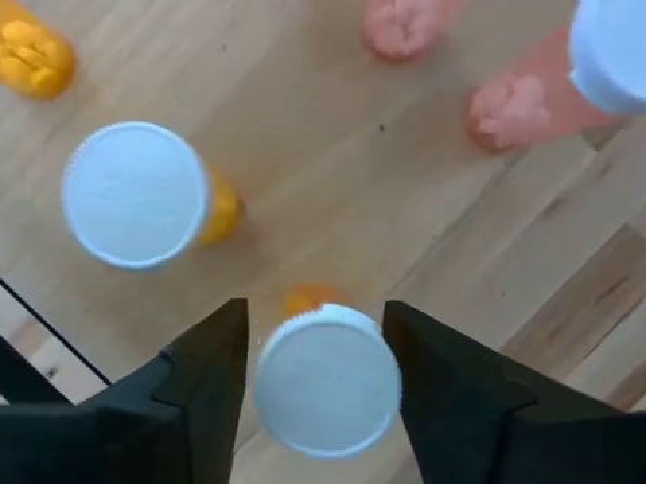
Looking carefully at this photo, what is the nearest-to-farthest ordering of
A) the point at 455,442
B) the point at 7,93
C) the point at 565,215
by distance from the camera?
1. the point at 455,442
2. the point at 7,93
3. the point at 565,215

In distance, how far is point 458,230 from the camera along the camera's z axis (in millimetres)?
293

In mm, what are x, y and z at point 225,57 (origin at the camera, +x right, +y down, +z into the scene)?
(-31, -59, 137)

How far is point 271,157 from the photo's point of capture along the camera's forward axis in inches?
5.50

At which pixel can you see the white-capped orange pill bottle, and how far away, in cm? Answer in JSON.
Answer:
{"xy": [329, 381], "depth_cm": 7.9}

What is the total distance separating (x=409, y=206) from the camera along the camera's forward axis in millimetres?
142

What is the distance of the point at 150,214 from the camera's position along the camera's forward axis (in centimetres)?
7.7

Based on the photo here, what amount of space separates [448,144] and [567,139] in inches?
7.59

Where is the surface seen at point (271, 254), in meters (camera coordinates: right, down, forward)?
(-0.017, 0.004, 0.141)

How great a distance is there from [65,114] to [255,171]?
6.5 cm

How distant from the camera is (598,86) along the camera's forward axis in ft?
0.267

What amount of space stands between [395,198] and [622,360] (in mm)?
252

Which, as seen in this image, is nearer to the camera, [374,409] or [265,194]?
[374,409]

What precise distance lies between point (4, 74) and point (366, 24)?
108mm

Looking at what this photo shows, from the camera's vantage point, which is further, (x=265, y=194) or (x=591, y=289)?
(x=591, y=289)

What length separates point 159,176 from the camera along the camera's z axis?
0.252 feet

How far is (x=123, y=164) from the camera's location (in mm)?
77

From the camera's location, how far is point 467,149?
142 millimetres
